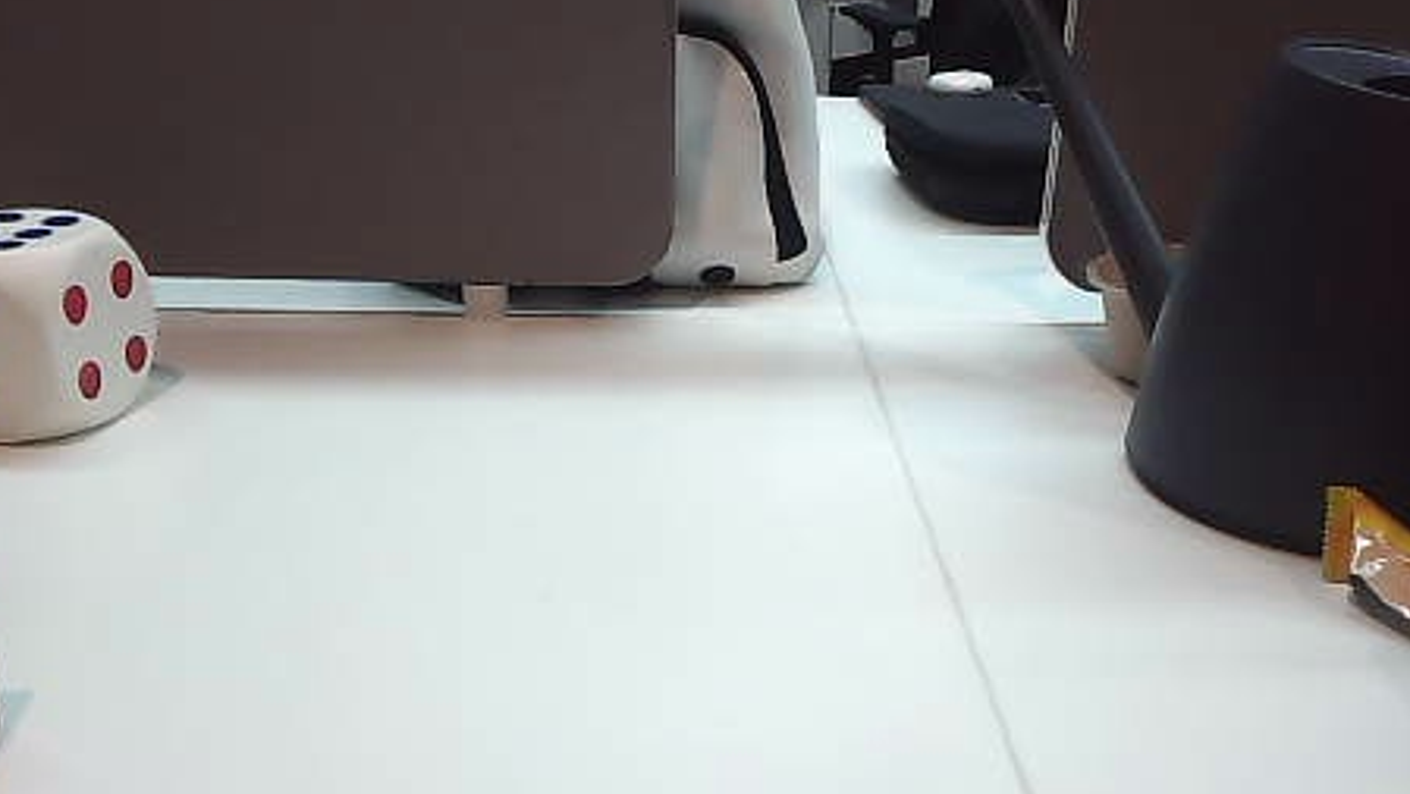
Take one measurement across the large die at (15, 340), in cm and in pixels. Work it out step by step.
Actual size: about 10.3 cm
Opposite edges: (15, 208), (15, 444)
Apparent size = 444 - 208 = 236 px
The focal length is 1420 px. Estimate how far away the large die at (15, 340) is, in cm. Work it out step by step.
Depth = focal length * actual size / apparent size = 1420 * 10.3 / 236 = 62.0 cm
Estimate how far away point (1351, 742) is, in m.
0.427
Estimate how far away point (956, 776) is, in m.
0.407
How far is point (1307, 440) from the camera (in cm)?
52.4
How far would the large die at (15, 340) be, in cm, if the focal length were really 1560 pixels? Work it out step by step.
Depth = focal length * actual size / apparent size = 1560 * 10.3 / 236 = 68.1 cm
